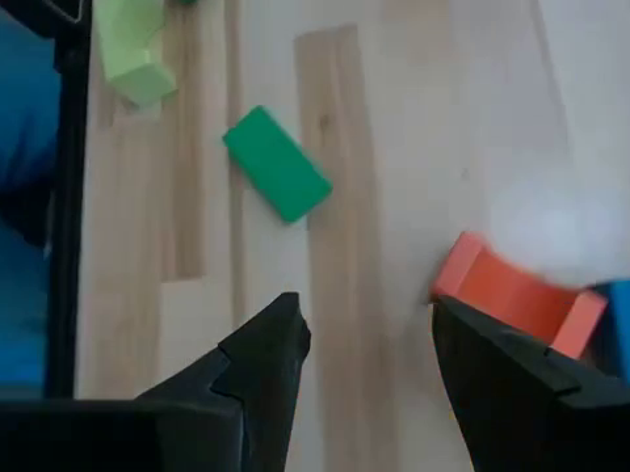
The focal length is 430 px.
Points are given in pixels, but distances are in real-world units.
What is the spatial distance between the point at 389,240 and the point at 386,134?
0.187 feet

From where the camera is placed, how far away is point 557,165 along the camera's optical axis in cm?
19.9

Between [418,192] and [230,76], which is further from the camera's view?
[230,76]

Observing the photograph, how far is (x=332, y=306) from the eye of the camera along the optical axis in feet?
0.698

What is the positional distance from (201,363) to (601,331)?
0.547ft

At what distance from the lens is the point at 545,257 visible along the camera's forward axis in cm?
19.2

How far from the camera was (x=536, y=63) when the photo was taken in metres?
0.212

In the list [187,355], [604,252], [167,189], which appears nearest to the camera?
[604,252]

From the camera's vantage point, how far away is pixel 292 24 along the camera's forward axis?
253 millimetres

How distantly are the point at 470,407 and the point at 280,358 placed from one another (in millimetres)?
39

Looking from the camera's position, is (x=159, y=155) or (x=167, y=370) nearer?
(x=167, y=370)

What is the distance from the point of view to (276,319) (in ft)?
0.290

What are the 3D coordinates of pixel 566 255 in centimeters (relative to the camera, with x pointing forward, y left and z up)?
(19.0, -11.5, -0.9)

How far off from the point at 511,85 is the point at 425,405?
16.3 cm

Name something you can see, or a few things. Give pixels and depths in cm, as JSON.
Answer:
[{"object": "green block", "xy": [277, 163], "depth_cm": 22.0}]

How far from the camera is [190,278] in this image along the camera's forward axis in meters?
0.236

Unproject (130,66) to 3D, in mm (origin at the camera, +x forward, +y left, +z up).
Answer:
(239, 102, 94)

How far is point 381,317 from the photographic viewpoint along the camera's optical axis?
206 mm
